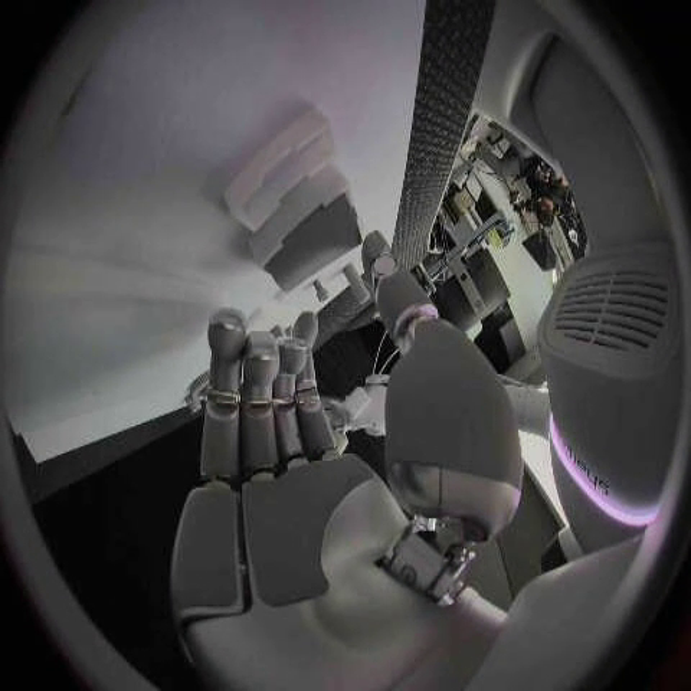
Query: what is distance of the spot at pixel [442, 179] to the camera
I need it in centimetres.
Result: About 20.5 centimetres.
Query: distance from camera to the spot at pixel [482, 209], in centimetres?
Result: About 109.2 centimetres.
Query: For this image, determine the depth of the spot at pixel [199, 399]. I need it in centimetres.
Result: About 22.2 centimetres.
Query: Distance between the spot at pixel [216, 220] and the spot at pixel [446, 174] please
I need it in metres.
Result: About 0.275 metres.
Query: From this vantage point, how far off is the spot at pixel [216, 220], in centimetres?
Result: About 8.0 centimetres.
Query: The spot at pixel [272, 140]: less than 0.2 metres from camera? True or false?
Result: True.
